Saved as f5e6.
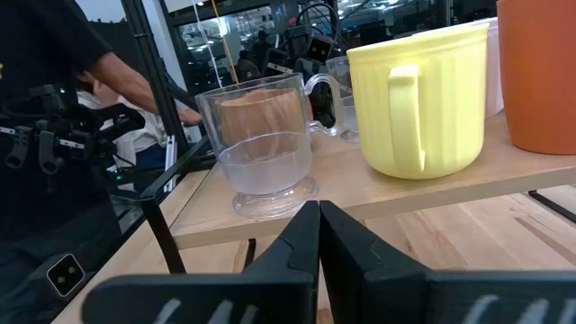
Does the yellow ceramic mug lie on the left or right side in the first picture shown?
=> right
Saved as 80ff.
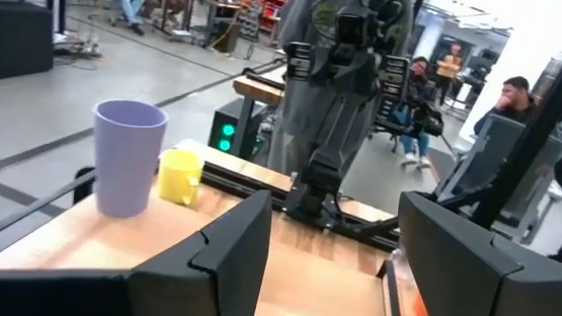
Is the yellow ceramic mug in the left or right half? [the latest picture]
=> left
